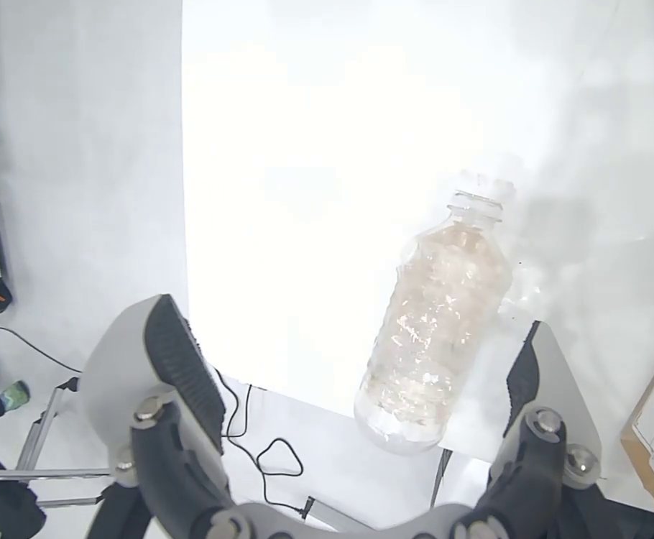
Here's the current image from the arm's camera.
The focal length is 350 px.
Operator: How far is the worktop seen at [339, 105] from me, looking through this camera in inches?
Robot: About 9.5 inches.
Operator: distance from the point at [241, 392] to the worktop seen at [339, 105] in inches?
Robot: Best guess: 43.2 inches.
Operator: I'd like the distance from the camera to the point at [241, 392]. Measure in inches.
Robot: It's about 45.5 inches away.
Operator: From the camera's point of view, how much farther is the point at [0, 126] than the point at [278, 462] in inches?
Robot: About 7.1 inches.
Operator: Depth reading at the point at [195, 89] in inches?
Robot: Approximately 11.0 inches.
